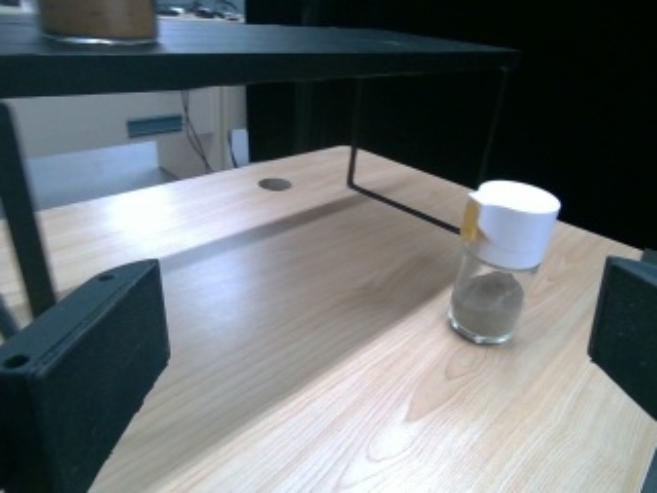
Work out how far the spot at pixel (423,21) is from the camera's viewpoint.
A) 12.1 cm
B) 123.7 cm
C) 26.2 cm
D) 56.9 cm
B
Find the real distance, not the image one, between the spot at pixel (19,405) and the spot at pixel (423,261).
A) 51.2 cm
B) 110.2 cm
A
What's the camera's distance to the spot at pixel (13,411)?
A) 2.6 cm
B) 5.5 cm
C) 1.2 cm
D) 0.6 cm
B
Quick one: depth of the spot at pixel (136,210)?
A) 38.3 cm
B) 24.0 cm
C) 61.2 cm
C
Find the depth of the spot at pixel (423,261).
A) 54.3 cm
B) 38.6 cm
A
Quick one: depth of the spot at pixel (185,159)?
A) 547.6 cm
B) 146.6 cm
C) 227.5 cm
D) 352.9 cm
C
